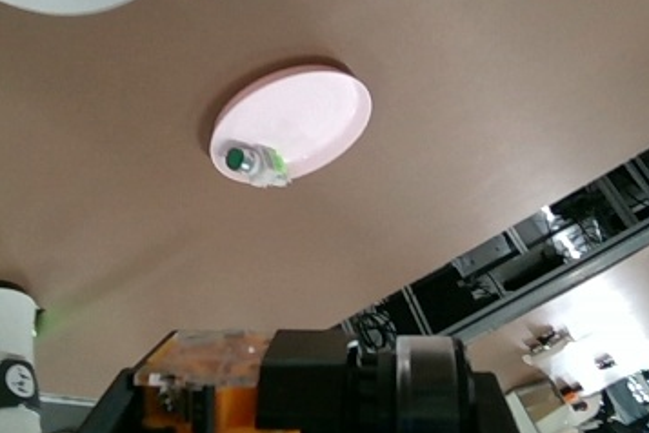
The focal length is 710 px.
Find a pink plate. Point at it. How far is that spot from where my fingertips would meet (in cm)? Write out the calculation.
Where the fingertips would meet: pixel (307, 423), depth ≈ 16.4 cm
Pink plate: pixel (306, 111), depth ≈ 75.7 cm
Ahead = object depth − fingertip depth = 75.7 − 16.4 = 59.3 cm
Right of the fingertips ≈ -3.8 cm
Down from the fingertips ≈ -11.1 cm
Distance = √(ahead² + right² + down²) = √(59.3² + (-3.8)² + (-11.1)²) = 60.4 cm
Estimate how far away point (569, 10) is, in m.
0.812
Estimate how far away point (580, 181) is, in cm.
126.3
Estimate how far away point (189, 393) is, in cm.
13.4
